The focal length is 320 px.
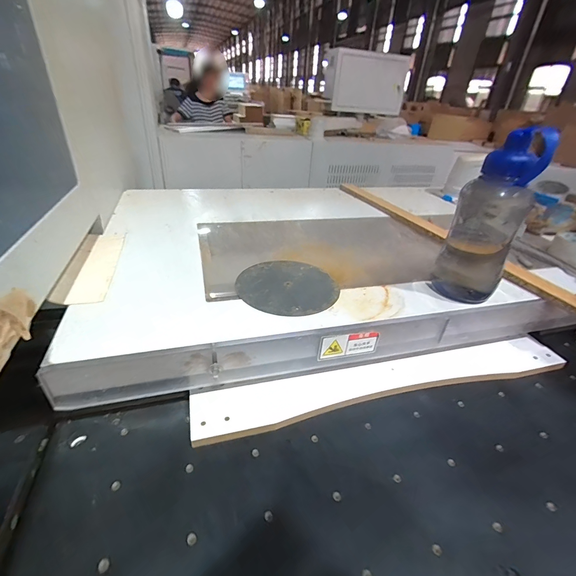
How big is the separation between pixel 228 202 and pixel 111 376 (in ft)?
1.971

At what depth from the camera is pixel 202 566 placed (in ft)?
1.040

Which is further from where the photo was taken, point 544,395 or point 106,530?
point 544,395

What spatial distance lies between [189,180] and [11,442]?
1.942 m

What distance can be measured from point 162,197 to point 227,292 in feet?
1.707

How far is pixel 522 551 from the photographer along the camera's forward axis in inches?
13.62

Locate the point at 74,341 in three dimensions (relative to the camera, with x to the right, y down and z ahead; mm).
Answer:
(-276, 69, 413)

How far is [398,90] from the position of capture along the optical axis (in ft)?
7.791

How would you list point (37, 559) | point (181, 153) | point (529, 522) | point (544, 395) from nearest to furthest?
point (37, 559) → point (529, 522) → point (544, 395) → point (181, 153)

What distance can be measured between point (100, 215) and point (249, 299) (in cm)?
42.9

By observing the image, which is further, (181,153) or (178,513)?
(181,153)

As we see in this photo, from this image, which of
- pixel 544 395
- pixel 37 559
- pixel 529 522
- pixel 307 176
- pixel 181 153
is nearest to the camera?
pixel 37 559

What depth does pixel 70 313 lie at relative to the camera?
453 millimetres

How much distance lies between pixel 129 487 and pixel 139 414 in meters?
0.103

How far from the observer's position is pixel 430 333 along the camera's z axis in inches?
21.02

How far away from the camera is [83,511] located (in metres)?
0.350

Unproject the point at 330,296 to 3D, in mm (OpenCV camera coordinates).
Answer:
(72, 14, 545)

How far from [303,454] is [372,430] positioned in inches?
4.24

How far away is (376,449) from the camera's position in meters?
0.434

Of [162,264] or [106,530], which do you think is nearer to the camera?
[106,530]

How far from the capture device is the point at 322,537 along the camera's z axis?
1.121 ft

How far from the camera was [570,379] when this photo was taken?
1.845 feet

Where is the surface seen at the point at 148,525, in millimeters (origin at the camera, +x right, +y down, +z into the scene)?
(-150, 256, 343)
